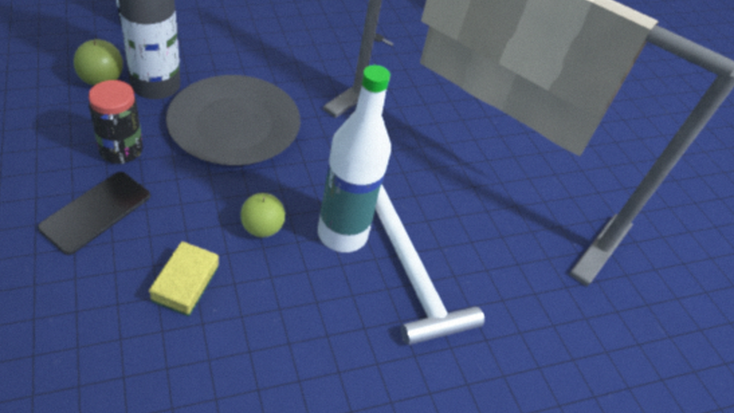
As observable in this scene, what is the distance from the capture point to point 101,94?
2.924ft

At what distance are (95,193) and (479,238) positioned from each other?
0.59 m

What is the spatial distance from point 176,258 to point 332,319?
22.7 cm

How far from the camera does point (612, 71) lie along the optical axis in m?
0.82

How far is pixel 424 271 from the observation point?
90.4cm

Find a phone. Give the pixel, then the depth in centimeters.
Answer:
[93, 212], 89.0 centimeters

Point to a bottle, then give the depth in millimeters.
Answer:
[356,168], 796 millimeters

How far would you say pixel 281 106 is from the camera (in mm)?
1098

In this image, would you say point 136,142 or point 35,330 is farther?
point 136,142

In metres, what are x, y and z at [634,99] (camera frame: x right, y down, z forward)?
(0.520, -0.210, 1.287)

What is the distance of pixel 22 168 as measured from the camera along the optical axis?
0.93 meters

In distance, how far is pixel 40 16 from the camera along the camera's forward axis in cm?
117.7

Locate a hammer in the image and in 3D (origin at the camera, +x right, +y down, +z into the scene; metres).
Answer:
(423, 286), at (0.076, 0.110, 0.886)

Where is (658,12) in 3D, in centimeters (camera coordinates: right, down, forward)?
(67.5, -45.4, 152.7)

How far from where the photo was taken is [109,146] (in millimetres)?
932

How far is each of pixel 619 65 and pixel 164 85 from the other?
0.71m

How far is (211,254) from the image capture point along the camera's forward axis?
85.4 cm

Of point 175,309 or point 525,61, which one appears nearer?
point 175,309

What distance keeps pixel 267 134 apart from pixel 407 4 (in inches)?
21.09
